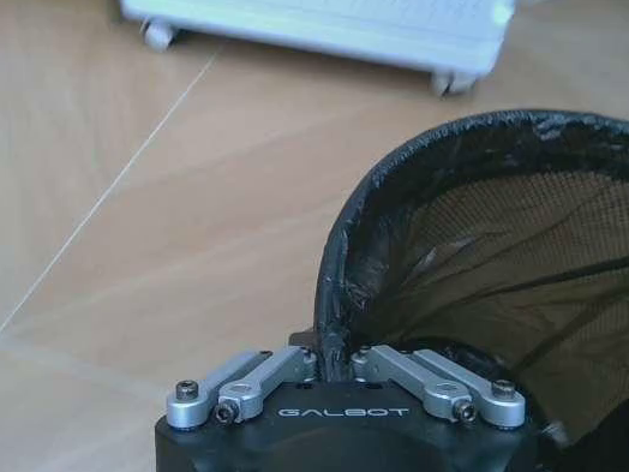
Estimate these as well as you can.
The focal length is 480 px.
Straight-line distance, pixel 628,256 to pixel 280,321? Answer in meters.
0.308 m

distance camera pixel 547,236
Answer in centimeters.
24.8 cm

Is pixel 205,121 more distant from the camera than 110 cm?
No

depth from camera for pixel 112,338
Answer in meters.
0.450 m

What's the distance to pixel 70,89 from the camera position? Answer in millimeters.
679 mm

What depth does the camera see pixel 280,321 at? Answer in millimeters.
468 mm

